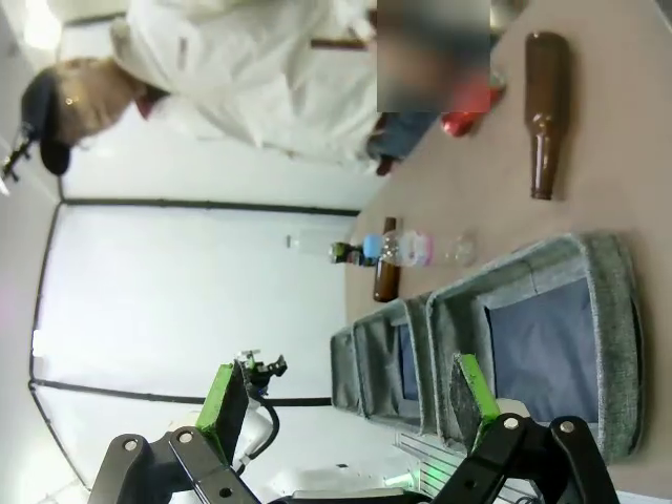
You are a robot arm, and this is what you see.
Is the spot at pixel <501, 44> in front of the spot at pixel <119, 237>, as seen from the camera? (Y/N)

Y

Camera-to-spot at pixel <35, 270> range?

1.49 metres

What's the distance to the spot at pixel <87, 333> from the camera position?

1.44 metres

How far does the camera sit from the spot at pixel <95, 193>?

1.67 metres

